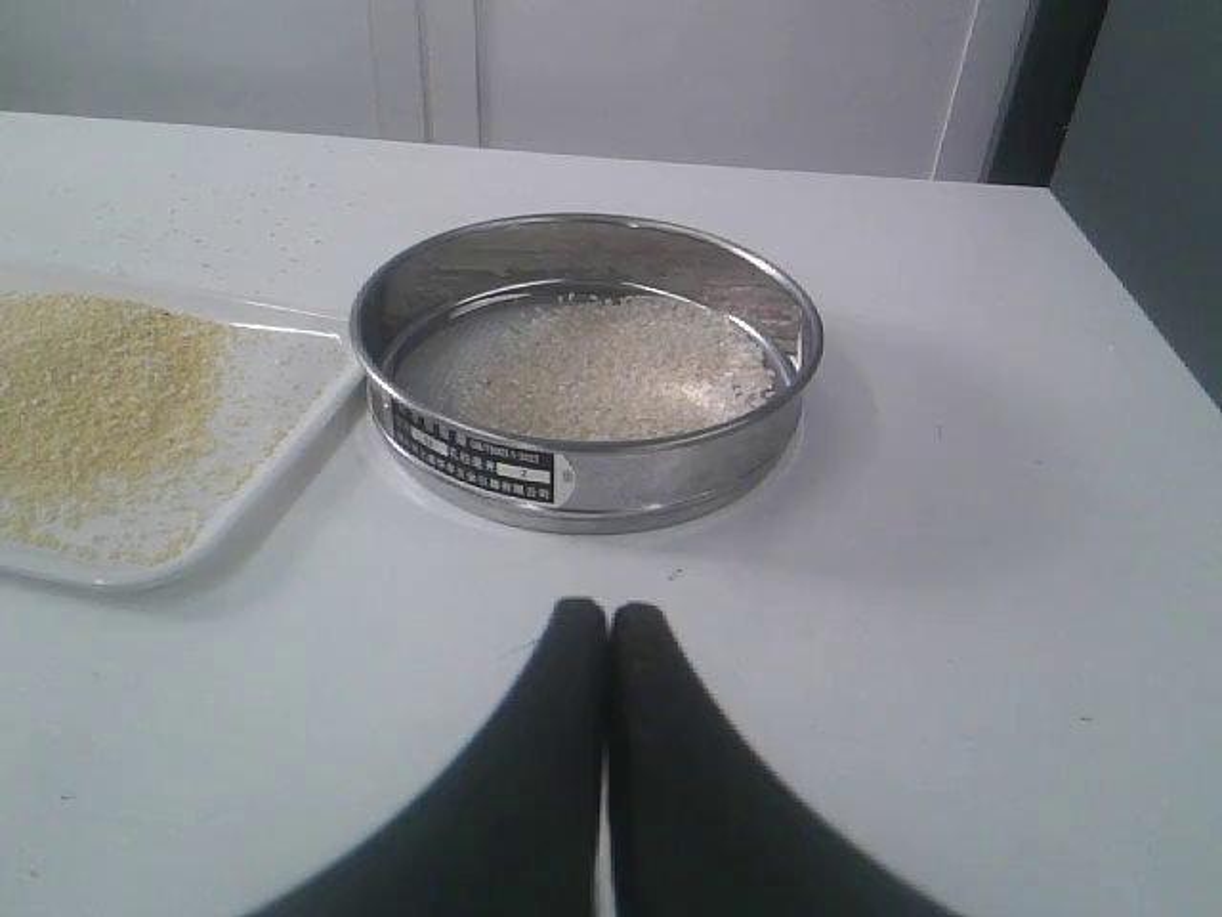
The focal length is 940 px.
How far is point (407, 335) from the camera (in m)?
0.457
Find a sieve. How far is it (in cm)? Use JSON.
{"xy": [461, 287], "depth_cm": 48.8}
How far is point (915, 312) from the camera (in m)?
0.523
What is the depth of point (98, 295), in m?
0.488
